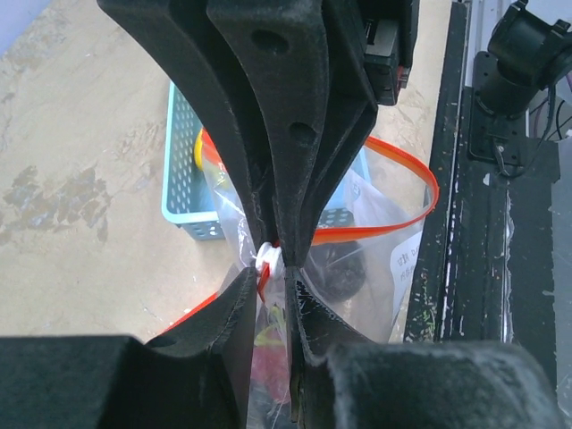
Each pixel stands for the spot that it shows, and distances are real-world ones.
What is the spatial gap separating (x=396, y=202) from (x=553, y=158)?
0.21 m

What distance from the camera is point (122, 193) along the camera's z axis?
44.8cm

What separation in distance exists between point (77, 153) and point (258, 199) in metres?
0.46

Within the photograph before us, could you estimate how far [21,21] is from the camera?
591 millimetres

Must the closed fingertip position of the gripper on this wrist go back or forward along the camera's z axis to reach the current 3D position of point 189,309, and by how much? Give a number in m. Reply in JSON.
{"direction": "forward", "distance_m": 0.232}

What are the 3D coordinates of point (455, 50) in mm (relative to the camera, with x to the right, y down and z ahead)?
(260, -263, 542)

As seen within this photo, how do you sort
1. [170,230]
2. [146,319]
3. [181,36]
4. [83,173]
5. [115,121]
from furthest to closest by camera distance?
[115,121] → [83,173] → [170,230] → [146,319] → [181,36]

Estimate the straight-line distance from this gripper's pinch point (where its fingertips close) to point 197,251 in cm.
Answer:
28.1

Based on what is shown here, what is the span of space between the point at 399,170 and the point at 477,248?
134 mm

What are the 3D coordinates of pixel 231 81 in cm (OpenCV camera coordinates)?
(-1.6, -3.7, 9.3)

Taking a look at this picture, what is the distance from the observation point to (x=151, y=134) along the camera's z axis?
488 millimetres

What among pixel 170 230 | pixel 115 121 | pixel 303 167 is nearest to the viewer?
pixel 303 167

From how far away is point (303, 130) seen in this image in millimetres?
100

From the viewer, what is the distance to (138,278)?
1.305 ft

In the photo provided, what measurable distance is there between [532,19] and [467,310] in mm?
309

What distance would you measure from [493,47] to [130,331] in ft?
1.69

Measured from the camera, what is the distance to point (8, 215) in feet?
1.44

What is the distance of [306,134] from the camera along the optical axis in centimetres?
10.0

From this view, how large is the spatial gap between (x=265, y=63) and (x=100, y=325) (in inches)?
15.39

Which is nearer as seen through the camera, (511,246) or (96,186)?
(511,246)

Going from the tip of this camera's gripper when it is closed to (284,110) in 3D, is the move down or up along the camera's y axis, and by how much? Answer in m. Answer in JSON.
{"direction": "up", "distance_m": 0.053}

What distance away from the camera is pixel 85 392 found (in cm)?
3.0

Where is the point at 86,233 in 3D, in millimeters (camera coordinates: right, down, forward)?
(-251, 20, 424)

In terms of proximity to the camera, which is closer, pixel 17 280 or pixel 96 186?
pixel 17 280

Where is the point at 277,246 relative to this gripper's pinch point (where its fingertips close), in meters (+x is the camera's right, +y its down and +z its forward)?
(0.003, -0.013, 0.001)

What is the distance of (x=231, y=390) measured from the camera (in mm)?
71
